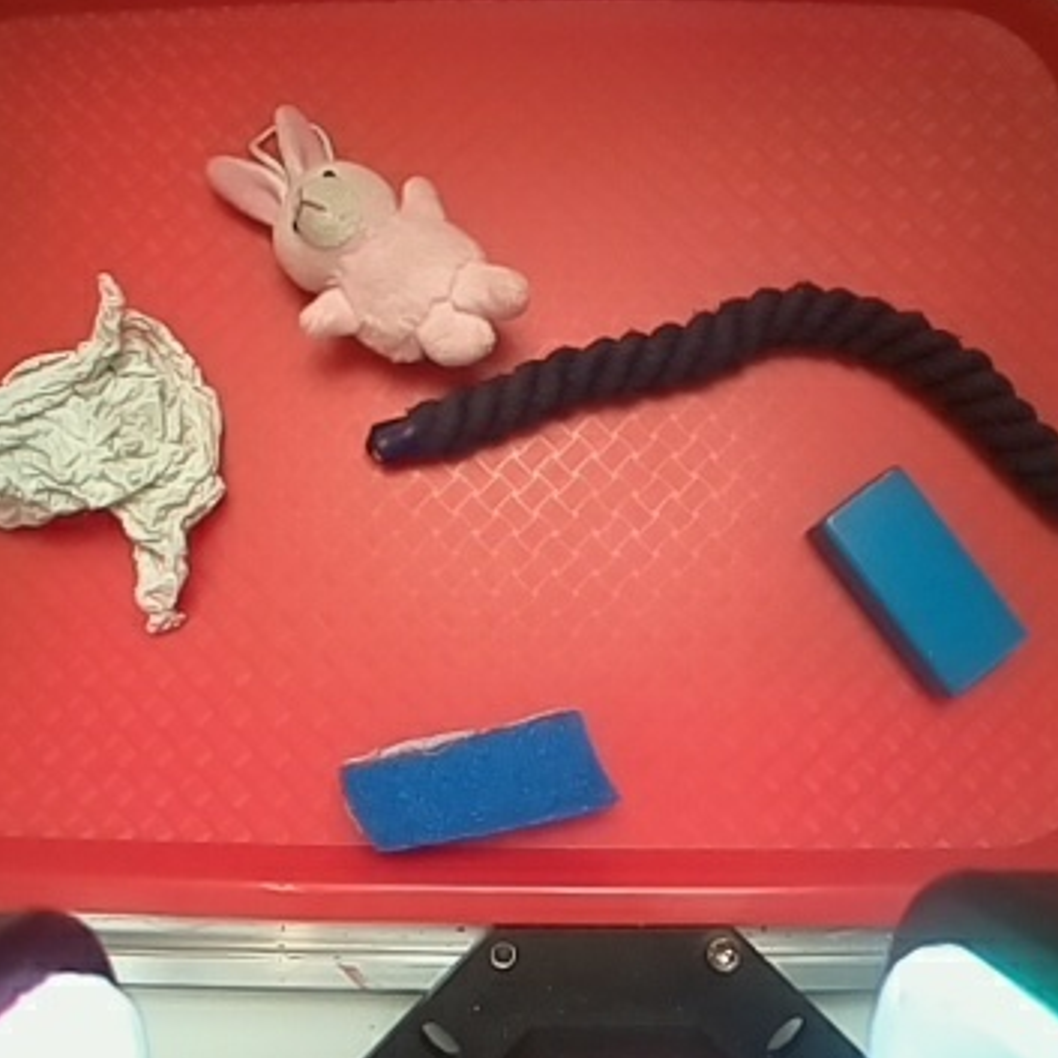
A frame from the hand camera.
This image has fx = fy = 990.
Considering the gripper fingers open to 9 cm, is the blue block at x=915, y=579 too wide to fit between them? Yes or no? no
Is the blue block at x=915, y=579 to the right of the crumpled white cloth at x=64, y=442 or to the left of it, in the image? right
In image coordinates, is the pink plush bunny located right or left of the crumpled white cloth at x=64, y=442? right
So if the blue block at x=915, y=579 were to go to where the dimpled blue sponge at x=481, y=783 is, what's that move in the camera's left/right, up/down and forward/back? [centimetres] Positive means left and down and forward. [+13.7, +6.2, -1.0]
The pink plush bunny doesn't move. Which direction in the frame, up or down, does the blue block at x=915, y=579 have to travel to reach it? up
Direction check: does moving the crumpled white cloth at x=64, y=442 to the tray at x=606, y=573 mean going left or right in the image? right
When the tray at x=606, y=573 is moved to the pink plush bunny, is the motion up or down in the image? up
